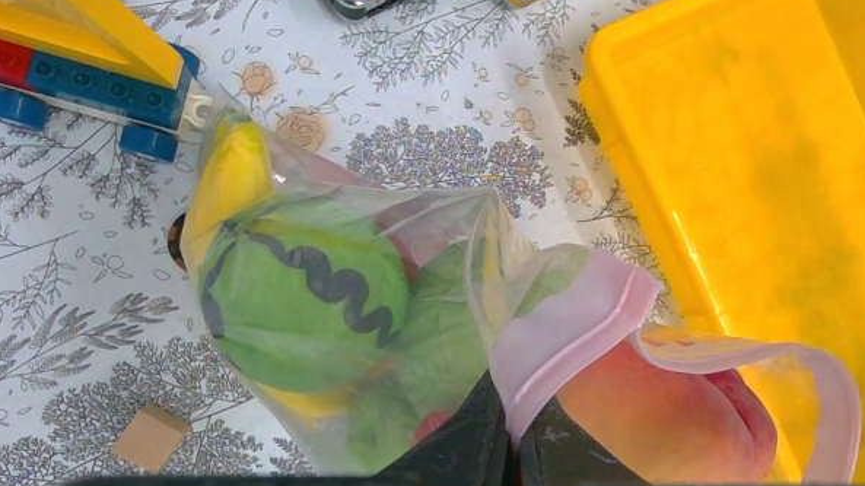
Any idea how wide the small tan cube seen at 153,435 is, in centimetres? about 2.7 cm
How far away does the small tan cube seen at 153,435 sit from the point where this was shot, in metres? about 0.328 m
